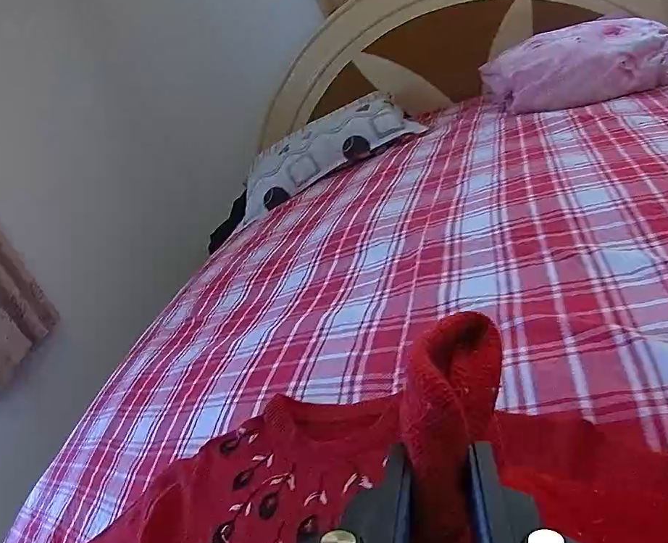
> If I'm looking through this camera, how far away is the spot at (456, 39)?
~1.38 meters
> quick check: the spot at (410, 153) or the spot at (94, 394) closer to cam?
the spot at (410, 153)
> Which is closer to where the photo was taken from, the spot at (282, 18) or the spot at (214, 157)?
the spot at (282, 18)
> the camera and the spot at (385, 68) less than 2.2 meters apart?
yep
